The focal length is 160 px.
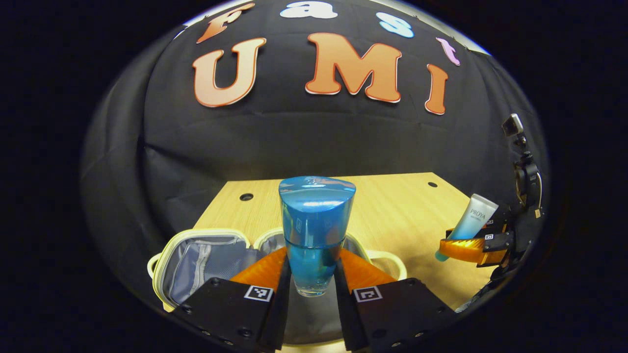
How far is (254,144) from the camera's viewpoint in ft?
1.851

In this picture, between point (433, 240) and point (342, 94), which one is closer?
point (433, 240)

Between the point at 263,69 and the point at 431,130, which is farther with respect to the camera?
the point at 431,130

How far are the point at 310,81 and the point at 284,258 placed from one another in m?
0.569

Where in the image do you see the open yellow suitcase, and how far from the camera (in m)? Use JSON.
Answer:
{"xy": [196, 260], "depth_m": 0.240}

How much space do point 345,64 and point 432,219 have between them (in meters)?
0.709

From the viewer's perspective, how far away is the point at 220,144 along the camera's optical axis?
53.0cm

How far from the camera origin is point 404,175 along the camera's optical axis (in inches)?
29.72

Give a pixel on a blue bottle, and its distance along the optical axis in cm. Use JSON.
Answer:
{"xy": [315, 230], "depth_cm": 8.0}

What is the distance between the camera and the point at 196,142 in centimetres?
49.8

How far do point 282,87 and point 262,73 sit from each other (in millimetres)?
98

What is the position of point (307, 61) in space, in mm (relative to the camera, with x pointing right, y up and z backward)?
(-21, 464, -395)

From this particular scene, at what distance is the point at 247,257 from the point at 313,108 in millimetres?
549

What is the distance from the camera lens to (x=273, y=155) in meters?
0.606

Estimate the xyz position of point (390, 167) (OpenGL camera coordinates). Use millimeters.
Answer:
(391, 68, -725)

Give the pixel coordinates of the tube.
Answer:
[469, 222]

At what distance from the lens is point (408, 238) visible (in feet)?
1.241

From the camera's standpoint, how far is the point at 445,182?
68.2cm

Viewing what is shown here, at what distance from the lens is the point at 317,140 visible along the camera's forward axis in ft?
1.969
